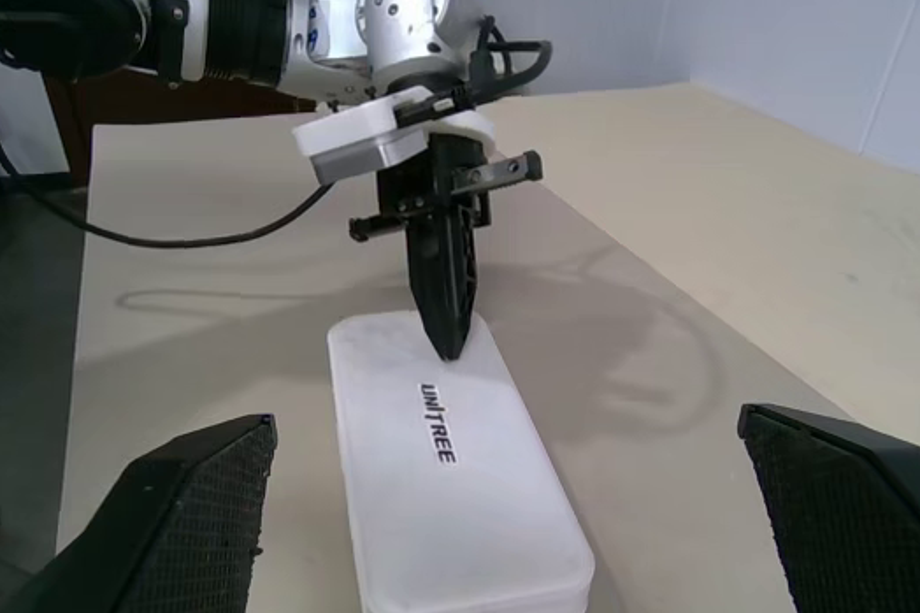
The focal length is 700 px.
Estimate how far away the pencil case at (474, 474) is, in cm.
27.3
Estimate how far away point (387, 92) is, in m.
0.333
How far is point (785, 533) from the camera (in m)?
0.090
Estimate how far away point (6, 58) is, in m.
0.295
